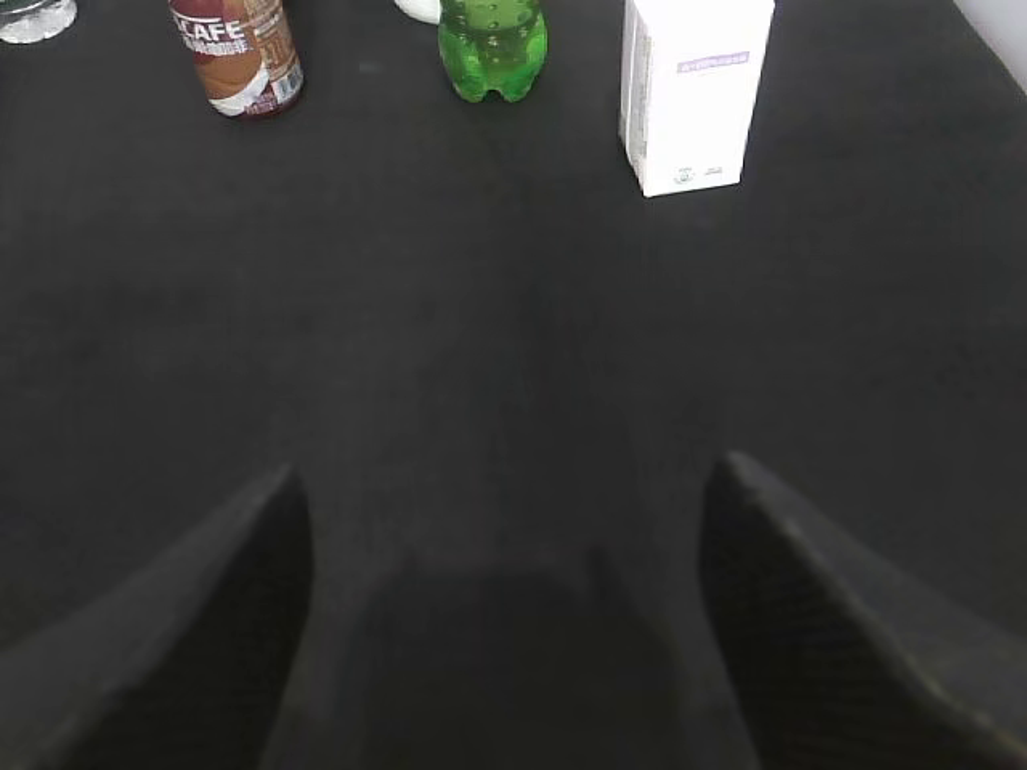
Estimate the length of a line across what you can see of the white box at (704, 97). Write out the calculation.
Real size ≈ 6.2 cm
Edges: (621, 94), (754, 100)
Size in pixels = √((754 - 621)² + (100 - 94)²) = 133 px
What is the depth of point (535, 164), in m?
0.40
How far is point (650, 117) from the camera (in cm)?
35.0
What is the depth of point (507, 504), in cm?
29.4
